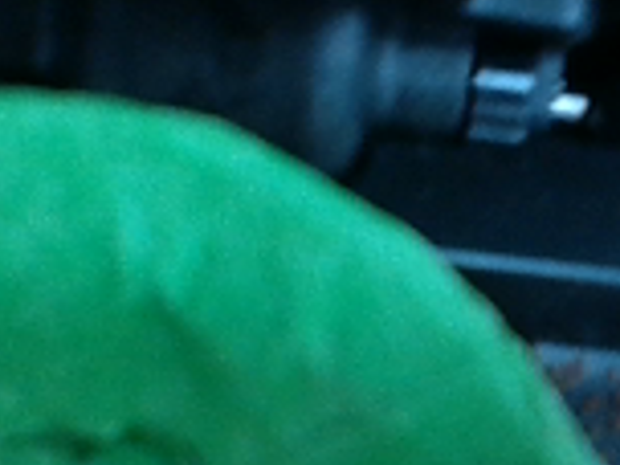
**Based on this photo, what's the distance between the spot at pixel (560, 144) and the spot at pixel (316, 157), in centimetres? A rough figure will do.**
2 centimetres

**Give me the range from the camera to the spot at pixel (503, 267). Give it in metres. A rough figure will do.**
0.09 metres

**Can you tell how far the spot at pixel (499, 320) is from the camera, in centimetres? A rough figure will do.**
9 centimetres

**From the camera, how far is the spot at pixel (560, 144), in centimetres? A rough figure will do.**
10 centimetres

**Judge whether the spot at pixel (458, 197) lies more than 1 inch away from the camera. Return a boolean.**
True

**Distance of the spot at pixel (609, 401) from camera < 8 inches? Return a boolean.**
True

